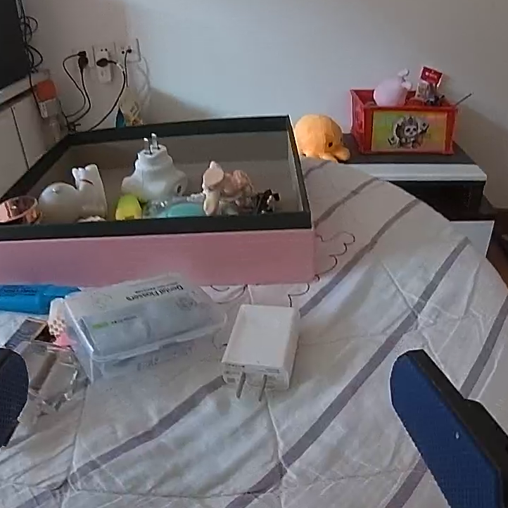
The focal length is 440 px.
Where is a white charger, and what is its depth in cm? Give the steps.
Pixel: (259, 357)
Opposite edges: (227, 344), (295, 358)
Apparent span = √((295 - 227)² + (358 - 344)²) = 69 px
Physical span ≈ 4.0 cm
Distance from the camera = focal length × physical span / apparent span = 440 × 4.0 / 69 = 25.5 cm
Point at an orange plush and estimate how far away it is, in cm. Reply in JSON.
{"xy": [318, 134], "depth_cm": 120.7}
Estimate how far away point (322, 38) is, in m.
1.312
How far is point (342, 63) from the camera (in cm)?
134.5
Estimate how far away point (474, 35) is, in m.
1.206
